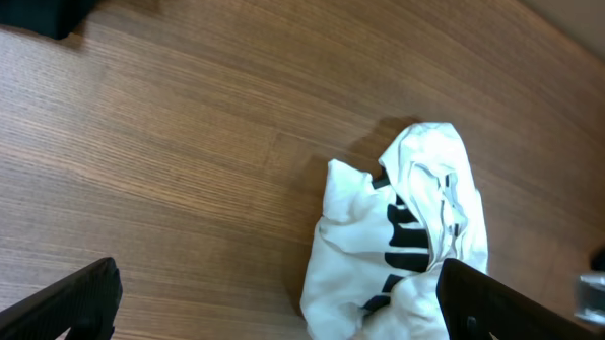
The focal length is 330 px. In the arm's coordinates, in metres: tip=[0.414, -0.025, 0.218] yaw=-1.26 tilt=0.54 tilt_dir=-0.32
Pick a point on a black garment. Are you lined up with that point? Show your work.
Black garment: at (41, 3)
Going straight down, the gripper lands at: (200, 186)
Gap right in the image ≈ -0.119 m
Gap up in the image ≈ 0.142 m
Image right, in the arm's axes = (cos(yaw), sin(yaw)) = (cos(-1.26), sin(-1.26)) = (0.306, -0.952)
Image up, in the arm's axes = (-sin(yaw), cos(yaw)) = (0.952, 0.306)
Move = gap right · image right + gap up · image up = -0.119 · (0.306, -0.952) + 0.142 · (0.952, 0.306) = (0.099, 0.157) m
New position = tip + move = (0.414, -0.025) + (0.099, 0.157) = (0.513, 0.132) m
Distance to move = √(0.099² + 0.157²) = 0.186 m
Lined up (within 0.02 m)? 0.186 ≥ 0.02, so no
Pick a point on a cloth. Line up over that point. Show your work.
Cloth: at (397, 224)
Going straight down, the gripper lands at: (200, 186)
Gap right in the image ≈ 0.190 m
Gap up in the image ≈ -0.040 m
Image right, in the arm's axes = (cos(yaw), sin(yaw)) = (cos(-1.26), sin(-1.26)) = (0.306, -0.952)
Image up, in the arm's axes = (-sin(yaw), cos(yaw)) = (0.952, 0.306)
Move = gap right · image right + gap up · image up = 0.190 · (0.306, -0.952) + (-0.040) · (0.952, 0.306) = (0.020, -0.193) m
New position = tip + move = (0.414, -0.025) + (0.020, -0.193) = (0.434, -0.218) m
Distance to move = √(0.020² + (-0.193)²) = 0.194 m
Already lined up (within 0.02 m)? 0.194 ≥ 0.02, so no
